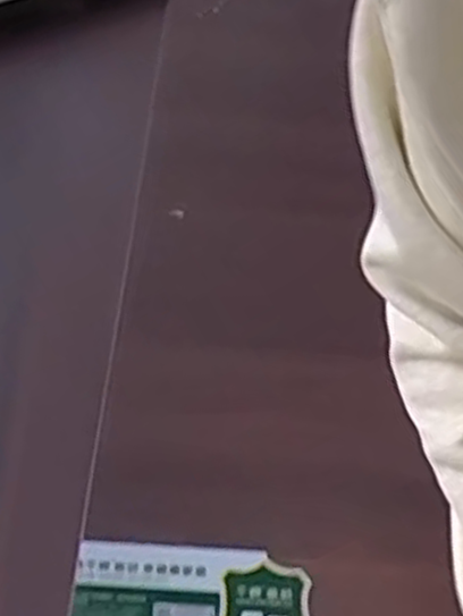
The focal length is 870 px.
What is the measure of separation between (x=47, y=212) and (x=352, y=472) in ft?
2.11

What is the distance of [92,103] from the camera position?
1064 millimetres

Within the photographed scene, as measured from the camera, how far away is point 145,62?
1.08 meters

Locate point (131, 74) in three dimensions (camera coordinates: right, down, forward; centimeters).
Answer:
(-12.7, -29.6, 107.9)

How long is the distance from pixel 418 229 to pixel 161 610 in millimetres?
248

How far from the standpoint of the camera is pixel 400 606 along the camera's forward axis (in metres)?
0.47

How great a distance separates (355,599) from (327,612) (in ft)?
0.06

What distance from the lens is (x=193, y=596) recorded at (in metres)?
0.47

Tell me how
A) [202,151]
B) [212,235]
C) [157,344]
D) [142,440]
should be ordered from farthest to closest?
[202,151] > [212,235] > [157,344] > [142,440]

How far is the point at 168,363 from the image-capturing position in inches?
22.95

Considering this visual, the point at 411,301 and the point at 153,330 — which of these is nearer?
the point at 411,301

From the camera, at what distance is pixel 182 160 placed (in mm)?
752

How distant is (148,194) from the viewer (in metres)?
0.71

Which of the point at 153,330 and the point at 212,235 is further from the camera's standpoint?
the point at 212,235

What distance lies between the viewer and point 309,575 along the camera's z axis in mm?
480

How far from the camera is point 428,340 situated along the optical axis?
0.38 metres

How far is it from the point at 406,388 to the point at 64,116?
29.24 inches

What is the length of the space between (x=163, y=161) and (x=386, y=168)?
43.8 cm

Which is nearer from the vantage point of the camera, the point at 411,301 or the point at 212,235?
the point at 411,301

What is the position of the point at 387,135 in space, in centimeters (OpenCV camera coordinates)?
(5.9, -6.6, 33.2)

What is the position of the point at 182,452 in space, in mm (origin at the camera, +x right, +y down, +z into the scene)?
(-31, 88, 537)

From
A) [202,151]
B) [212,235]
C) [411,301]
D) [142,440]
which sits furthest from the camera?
[202,151]

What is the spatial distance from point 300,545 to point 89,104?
0.72 m
